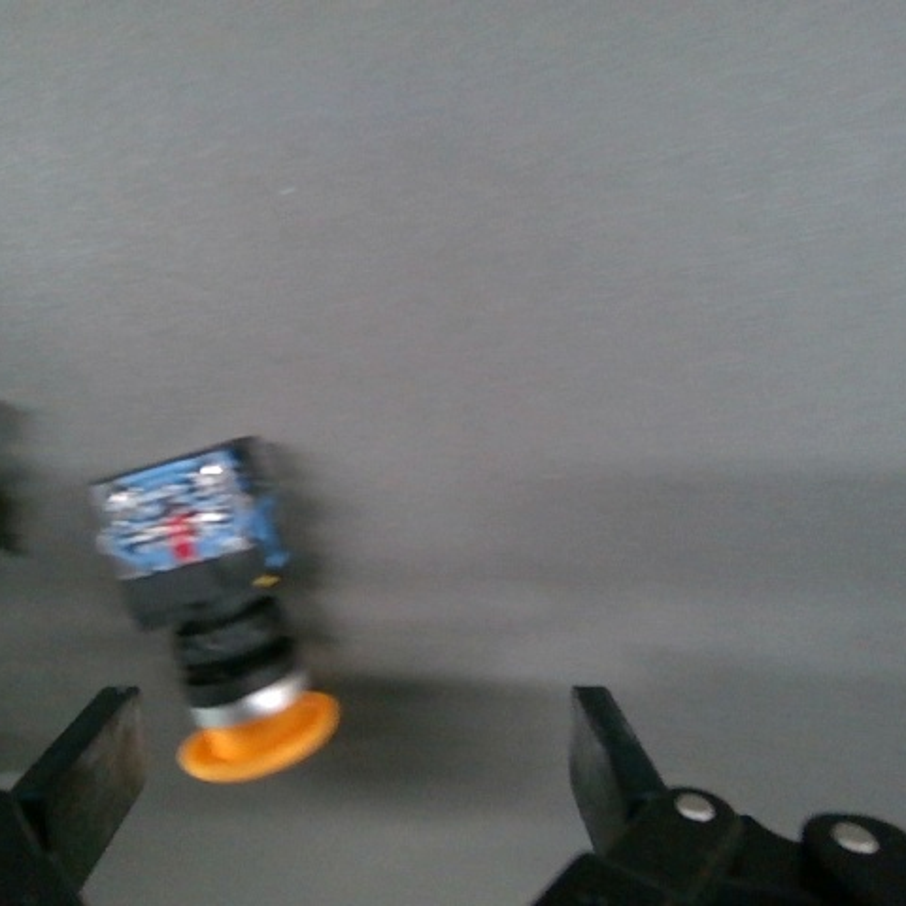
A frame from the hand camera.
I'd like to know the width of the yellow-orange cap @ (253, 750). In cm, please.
1.3 cm, roughly.

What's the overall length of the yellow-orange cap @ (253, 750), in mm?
Somewhere around 39 mm.

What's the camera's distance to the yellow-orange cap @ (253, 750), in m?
0.175 m or so.

